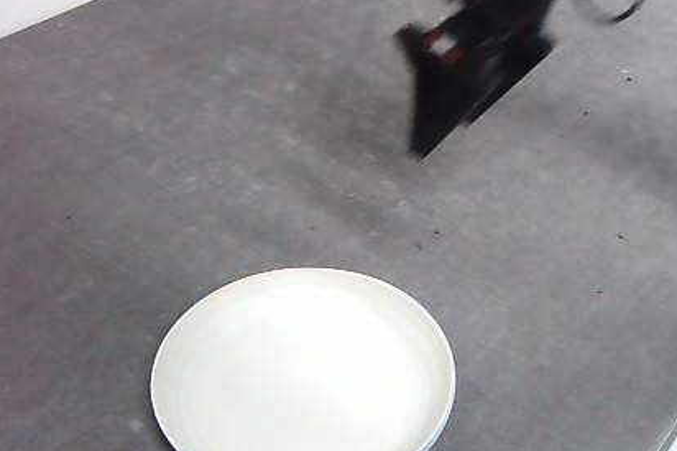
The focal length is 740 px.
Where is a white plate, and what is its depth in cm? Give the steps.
Position in the image: (303, 384)
Edges: (151, 387), (454, 387)
Apparent span = 454 - 151 = 303 px
True span ≈ 21.1 cm
Distance = focal length * true span / apparent span = 740 * 21.1 / 303 = 51.5 cm
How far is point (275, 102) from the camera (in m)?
0.763
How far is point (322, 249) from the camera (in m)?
0.635
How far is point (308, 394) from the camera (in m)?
0.533
